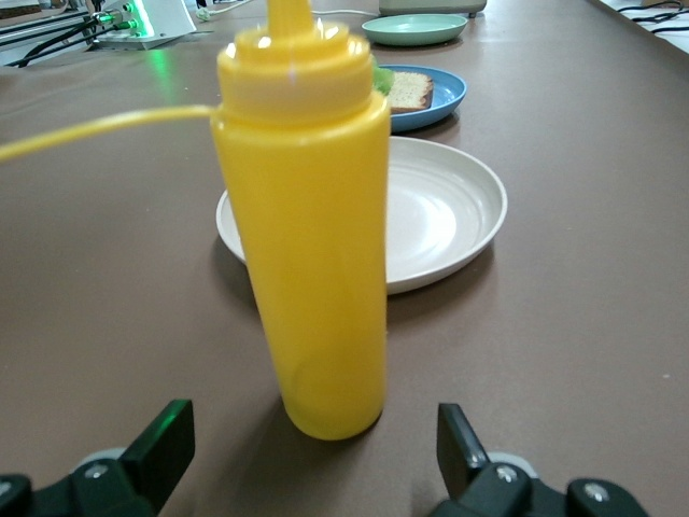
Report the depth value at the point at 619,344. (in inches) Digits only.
8.3
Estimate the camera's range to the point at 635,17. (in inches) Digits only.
32.4
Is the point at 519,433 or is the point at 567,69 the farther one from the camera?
point at 567,69
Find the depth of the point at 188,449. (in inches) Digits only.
5.7
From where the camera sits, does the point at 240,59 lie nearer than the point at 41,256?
Yes
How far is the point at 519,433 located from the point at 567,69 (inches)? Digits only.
23.3
